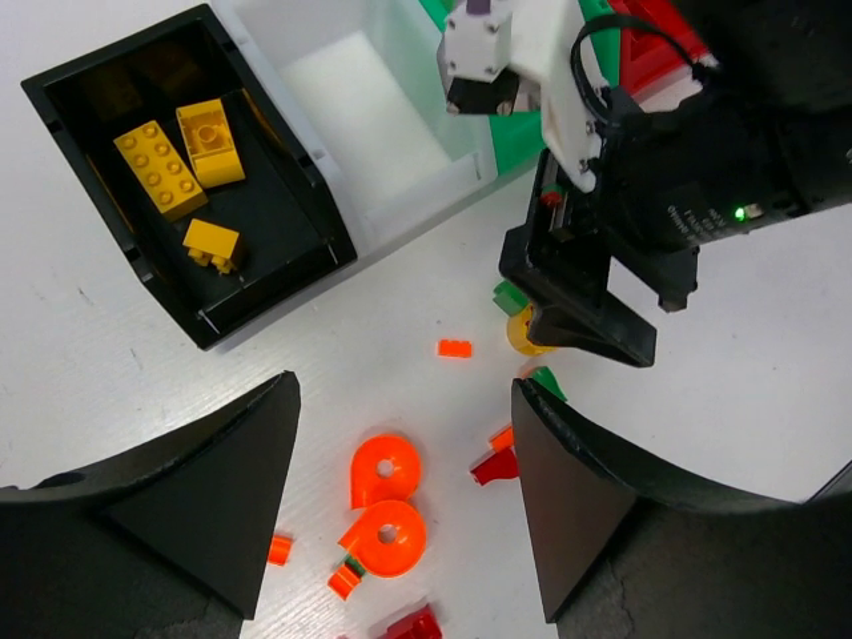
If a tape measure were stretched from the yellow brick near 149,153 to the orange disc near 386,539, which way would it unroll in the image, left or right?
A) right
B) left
A

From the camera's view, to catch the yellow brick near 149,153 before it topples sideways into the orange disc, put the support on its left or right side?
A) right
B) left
A

